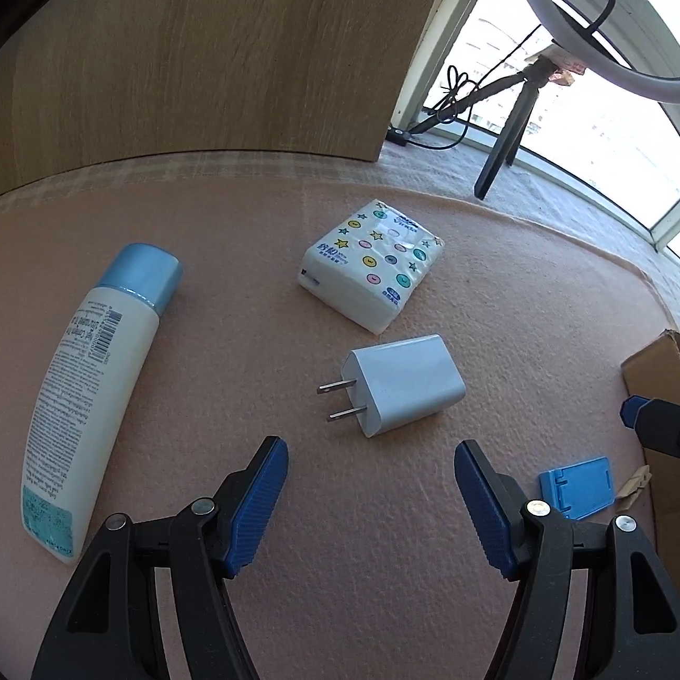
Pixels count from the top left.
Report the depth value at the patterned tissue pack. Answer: 5.9 inches.
